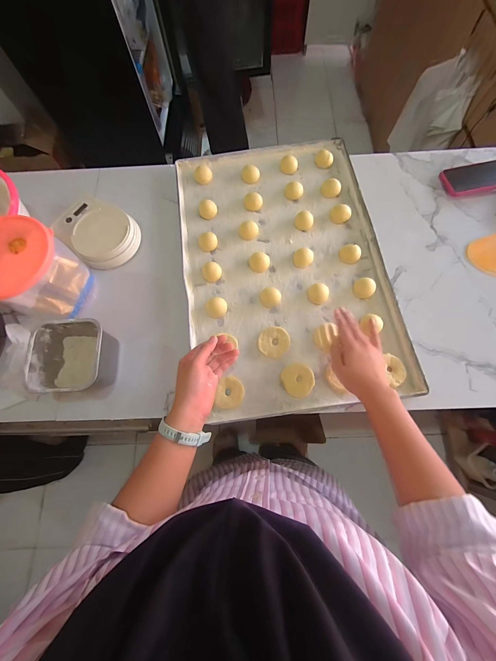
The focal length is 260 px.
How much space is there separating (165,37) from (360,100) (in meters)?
1.350

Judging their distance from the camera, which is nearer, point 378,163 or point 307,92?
point 378,163

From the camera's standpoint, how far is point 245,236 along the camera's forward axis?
1.854ft

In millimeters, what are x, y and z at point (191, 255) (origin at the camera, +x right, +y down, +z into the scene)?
(-123, -161, 557)

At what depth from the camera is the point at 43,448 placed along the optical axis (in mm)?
1012

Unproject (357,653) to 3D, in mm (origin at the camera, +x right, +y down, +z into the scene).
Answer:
(58, 170, 136)

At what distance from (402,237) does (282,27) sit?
2.140 metres

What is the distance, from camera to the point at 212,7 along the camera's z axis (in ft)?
2.892

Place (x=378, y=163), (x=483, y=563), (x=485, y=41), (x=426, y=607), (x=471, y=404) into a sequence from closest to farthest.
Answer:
(x=426, y=607) < (x=483, y=563) < (x=471, y=404) < (x=378, y=163) < (x=485, y=41)

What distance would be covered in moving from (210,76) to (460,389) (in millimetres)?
1352

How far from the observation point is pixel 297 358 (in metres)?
0.492

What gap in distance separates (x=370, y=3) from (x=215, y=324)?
8.009 ft

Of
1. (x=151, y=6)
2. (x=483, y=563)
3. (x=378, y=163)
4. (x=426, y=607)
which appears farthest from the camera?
(x=151, y=6)

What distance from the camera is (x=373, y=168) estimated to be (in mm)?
613

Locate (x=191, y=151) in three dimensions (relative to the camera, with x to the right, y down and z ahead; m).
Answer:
(-0.324, -1.026, 1.477)

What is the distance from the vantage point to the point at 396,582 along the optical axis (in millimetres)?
194

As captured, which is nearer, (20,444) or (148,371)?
(148,371)

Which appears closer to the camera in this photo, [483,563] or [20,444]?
[483,563]

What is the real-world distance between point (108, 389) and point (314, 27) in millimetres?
2588

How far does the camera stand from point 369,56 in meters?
1.640

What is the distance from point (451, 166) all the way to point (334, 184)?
0.954ft

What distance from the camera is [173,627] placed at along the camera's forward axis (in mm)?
153

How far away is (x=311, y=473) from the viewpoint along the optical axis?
1.779 feet
